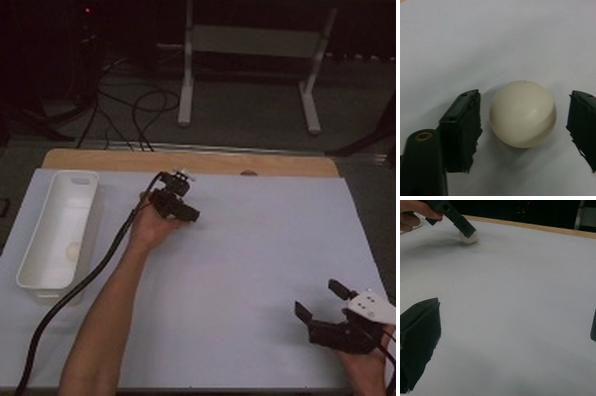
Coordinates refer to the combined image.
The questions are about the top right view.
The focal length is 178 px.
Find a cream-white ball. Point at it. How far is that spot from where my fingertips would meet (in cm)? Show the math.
Where the fingertips would meet: pixel (523, 110), depth ≈ 11.4 cm
Cream-white ball: pixel (523, 113), depth ≈ 9.4 cm
Forward = object depth − fingertip depth = 9.4 − 11.4 = -2.0 cm
Right of the fingertips ≈ -0.2 cm
Down from the fingertips ≈ 0.1 cm
Distance = √(forward² + right² + down²) = √((-2.0)² + (-0.2)² + 0.1²) = 2.0 cm
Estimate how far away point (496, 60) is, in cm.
13.9
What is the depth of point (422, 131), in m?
0.068
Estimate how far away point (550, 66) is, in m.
0.140
